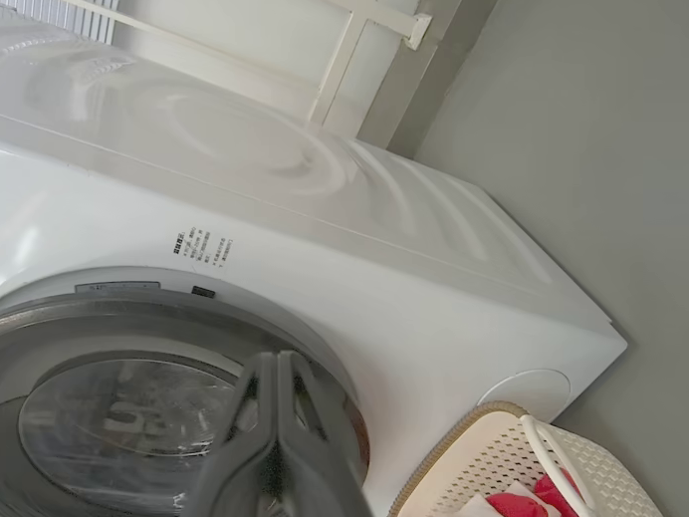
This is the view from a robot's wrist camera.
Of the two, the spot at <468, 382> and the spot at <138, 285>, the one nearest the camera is the spot at <138, 285>.
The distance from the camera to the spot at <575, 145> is 28.9 in.
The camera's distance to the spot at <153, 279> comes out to 16.2 in.
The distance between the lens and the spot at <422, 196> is 27.1 in.
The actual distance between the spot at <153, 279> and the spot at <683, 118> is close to 22.8 in.
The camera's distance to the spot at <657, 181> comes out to 23.5 in.
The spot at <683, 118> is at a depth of 23.3 in.
